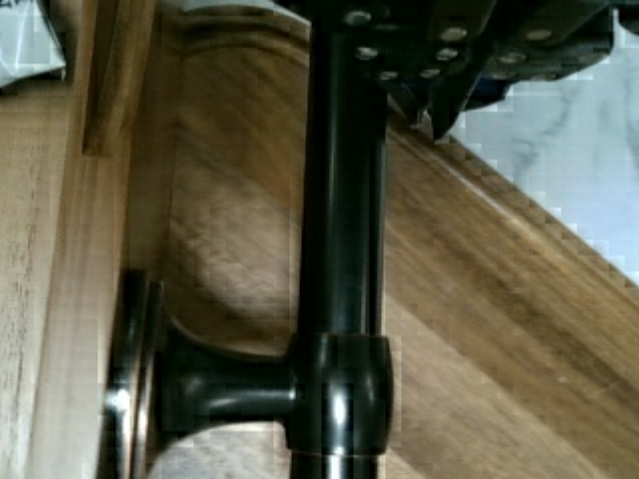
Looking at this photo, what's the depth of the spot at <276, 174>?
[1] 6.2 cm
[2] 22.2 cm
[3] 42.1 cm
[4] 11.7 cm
2
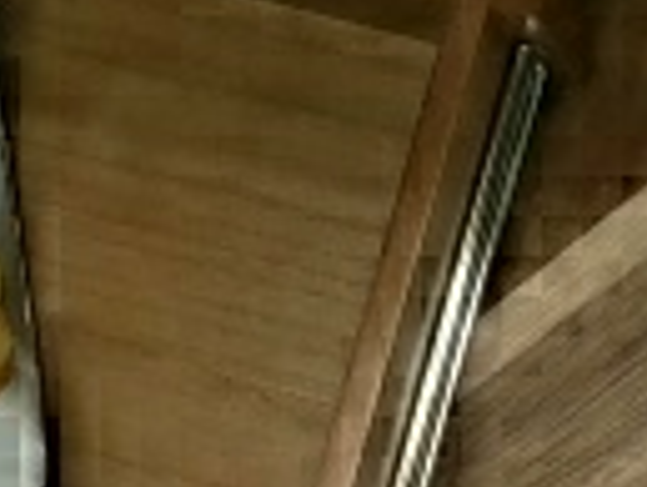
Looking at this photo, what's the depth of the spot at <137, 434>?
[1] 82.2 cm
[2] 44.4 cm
2
